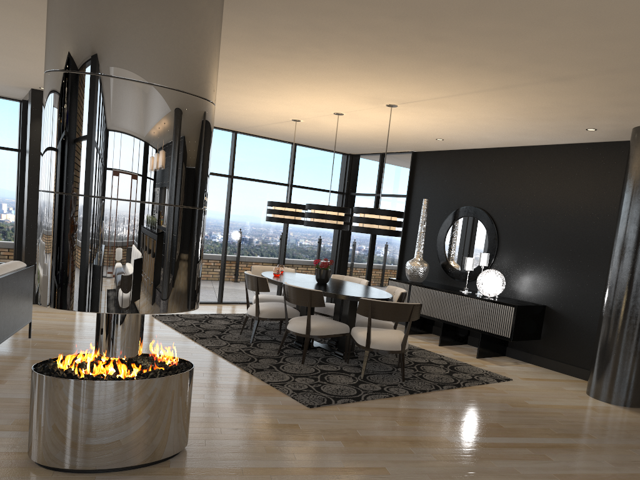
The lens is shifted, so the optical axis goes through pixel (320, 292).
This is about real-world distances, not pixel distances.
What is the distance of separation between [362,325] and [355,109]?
239cm

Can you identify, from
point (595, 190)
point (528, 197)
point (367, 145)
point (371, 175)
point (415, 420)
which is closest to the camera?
point (415, 420)

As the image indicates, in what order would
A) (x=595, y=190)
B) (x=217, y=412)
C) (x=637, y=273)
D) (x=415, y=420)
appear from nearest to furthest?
1. (x=217, y=412)
2. (x=415, y=420)
3. (x=637, y=273)
4. (x=595, y=190)

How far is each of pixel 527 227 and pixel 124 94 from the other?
5.65 meters

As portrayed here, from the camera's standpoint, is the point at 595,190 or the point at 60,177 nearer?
the point at 60,177

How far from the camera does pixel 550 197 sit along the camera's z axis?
22.4 ft

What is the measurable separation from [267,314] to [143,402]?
335cm

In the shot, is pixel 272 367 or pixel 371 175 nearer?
pixel 272 367

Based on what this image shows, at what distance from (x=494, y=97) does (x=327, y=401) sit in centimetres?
304

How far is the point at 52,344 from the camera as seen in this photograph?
3055 millimetres

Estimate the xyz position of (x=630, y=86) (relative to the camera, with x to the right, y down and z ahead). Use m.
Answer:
(2.33, -1.55, 4.14)

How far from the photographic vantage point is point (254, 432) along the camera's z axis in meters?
3.81

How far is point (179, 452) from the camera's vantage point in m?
3.30

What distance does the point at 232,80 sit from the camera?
5.31m

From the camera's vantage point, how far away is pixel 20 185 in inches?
313

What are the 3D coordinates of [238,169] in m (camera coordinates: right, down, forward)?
(-1.29, -1.96, 8.74)

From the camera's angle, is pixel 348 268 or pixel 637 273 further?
pixel 348 268

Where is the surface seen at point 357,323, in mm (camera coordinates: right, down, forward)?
(422, 347, 6257)

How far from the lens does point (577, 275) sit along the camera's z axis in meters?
6.52

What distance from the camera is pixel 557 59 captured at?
12.2 ft

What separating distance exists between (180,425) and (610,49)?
350 cm

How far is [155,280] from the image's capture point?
2.96 m

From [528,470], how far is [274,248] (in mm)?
6381
